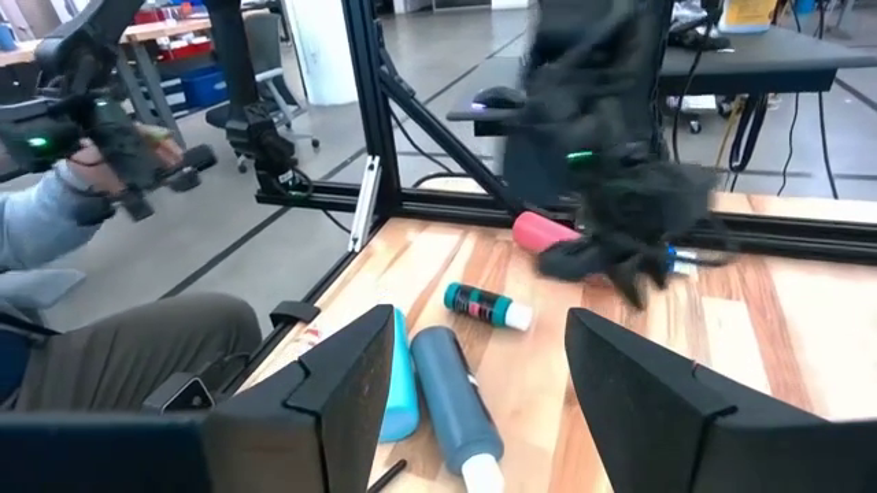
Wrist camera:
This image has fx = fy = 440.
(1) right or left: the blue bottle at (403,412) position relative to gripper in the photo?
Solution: left
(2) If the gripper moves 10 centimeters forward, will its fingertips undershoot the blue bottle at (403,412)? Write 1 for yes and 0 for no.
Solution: 1
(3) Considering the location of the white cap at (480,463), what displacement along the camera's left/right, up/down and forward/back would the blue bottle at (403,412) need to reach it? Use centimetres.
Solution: right: 6.1 centimeters; down: 2.3 centimeters; back: 4.3 centimeters
